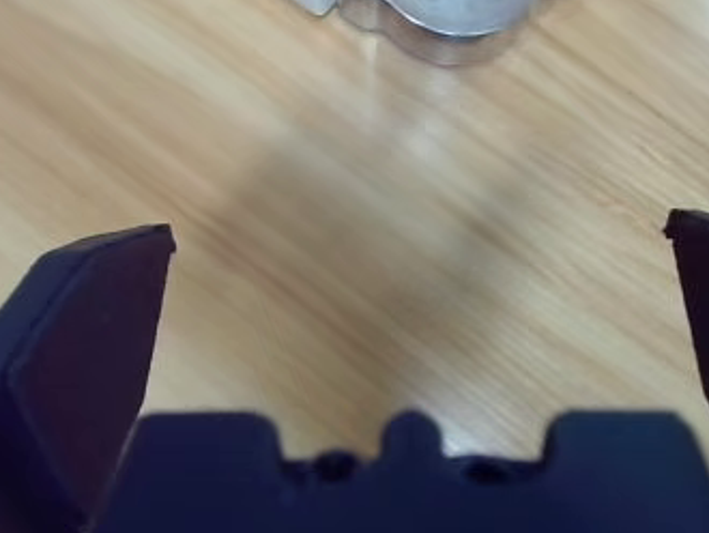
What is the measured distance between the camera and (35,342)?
0.079 m

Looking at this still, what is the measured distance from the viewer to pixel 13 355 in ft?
0.250

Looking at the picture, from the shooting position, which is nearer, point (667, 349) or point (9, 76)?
point (667, 349)

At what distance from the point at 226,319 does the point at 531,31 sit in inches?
6.61

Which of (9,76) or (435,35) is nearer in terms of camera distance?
(435,35)

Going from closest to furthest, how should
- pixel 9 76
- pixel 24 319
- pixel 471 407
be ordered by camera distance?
1. pixel 24 319
2. pixel 471 407
3. pixel 9 76

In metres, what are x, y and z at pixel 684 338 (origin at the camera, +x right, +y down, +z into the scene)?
(0.128, 0.028, 0.238)

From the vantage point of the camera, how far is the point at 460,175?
9.76 inches

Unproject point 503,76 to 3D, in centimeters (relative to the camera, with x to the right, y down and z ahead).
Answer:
(6.0, -7.7, 25.4)

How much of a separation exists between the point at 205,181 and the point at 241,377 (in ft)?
0.248

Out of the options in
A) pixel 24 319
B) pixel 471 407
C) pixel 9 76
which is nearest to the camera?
pixel 24 319

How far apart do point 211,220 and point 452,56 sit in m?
0.113

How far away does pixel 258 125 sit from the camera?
25.2 centimetres

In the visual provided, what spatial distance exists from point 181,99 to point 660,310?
20.4 cm

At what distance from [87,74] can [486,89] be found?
157mm

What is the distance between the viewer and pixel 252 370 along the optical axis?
0.783 ft

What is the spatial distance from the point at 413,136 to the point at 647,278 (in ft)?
0.352

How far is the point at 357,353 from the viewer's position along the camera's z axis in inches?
9.40

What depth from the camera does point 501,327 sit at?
9.41 inches

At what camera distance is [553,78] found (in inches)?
9.96

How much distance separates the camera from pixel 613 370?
23.6 cm

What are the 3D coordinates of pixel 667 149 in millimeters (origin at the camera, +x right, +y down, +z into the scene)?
(126, -47, 248)

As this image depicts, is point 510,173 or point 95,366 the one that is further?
point 510,173
